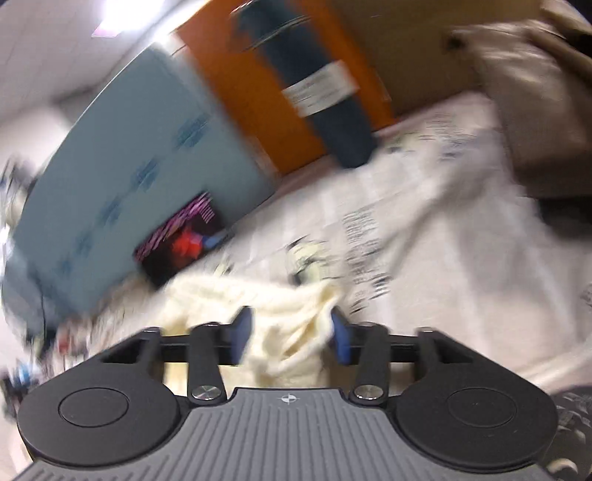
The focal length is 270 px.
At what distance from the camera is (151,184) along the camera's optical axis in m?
0.335

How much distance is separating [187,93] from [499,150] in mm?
328

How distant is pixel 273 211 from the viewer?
335 millimetres

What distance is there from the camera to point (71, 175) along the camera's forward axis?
30.5 centimetres

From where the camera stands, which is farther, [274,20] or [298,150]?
[298,150]

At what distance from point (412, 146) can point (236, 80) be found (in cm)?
23.9

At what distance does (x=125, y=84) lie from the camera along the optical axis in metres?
0.257

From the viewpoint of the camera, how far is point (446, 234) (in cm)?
15.0

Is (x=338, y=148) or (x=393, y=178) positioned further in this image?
(x=338, y=148)

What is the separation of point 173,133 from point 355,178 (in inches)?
8.91

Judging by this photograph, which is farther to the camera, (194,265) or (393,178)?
(194,265)

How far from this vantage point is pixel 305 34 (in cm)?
21.4

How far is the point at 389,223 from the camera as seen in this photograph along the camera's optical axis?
7.01 inches

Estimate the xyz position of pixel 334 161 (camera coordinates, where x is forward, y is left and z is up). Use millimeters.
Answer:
(308, -55, 100)

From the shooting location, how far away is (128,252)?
0.385 m

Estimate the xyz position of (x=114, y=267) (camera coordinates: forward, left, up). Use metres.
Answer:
(0.397, 0.287, -0.034)

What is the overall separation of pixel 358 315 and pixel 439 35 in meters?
0.348
